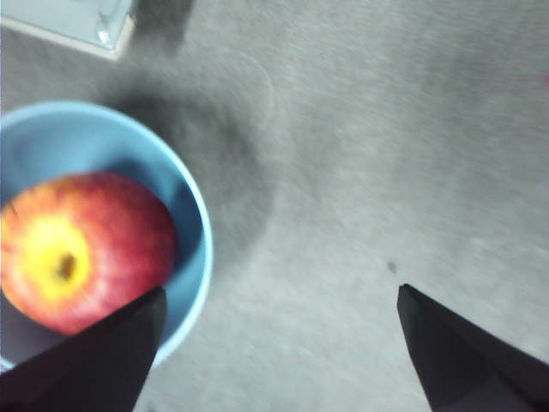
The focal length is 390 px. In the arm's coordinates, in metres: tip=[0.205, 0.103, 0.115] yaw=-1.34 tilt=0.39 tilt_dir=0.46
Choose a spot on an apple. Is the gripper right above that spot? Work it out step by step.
Apple: pixel (88, 239)
Spot straight below the gripper: (297, 259)
Offset right in the picture ~ -0.078 m
Offset up in the picture ~ 0.015 m
Picture right, in the arm's axes = (cos(yaw), sin(yaw)) = (cos(-1.34), sin(-1.34)) = (0.229, -0.973)
Picture up, in the arm's axes = (-sin(yaw), cos(yaw)) = (0.973, 0.229)
Move = offset right * picture right + offset up * picture up = -0.078 * (0.229, -0.973) + 0.015 * (0.973, 0.229) = (-0.003, 0.079) m
Target = tip + move = (0.205, 0.103) + (-0.003, 0.079) = (0.202, 0.182) m
Distance to move = sqrt((-0.003)**2 + 0.079**2) = 0.079 m
Lined up (within 0.02 m)? 0.079 >= 0.02, so no
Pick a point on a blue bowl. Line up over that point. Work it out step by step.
Blue bowl: pixel (52, 139)
Spot straight below the gripper: (297, 259)
Offset right in the picture ~ -0.116 m
Offset up in the picture ~ 0.060 m
Picture right, in the arm's axes = (cos(yaw), sin(yaw)) = (cos(-1.34), sin(-1.34)) = (0.229, -0.973)
Picture up, in the arm's axes = (-sin(yaw), cos(yaw)) = (0.973, 0.229)
Move = offset right * picture right + offset up * picture up = -0.116 * (0.229, -0.973) + 0.060 * (0.973, 0.229) = (0.032, 0.127) m
Target = tip + move = (0.205, 0.103) + (0.032, 0.127) = (0.237, 0.230) m
Distance to move = sqrt(0.032**2 + 0.127**2) = 0.131 m
Lined up before the move (within 0.02 m)? 0.131 >= 0.02, so no
